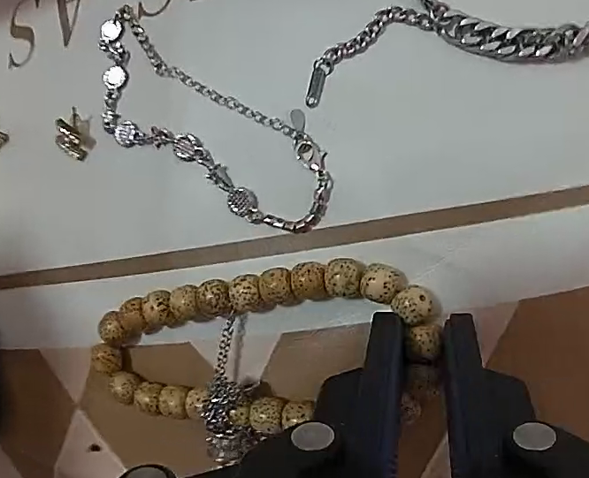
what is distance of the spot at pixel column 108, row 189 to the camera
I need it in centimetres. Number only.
15.7

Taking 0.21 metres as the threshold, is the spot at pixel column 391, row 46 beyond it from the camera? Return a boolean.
false

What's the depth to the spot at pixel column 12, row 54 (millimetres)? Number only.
175

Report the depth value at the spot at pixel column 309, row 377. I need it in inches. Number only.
5.4

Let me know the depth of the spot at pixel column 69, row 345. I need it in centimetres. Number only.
16.1

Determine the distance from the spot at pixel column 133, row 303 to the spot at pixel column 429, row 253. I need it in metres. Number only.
0.083

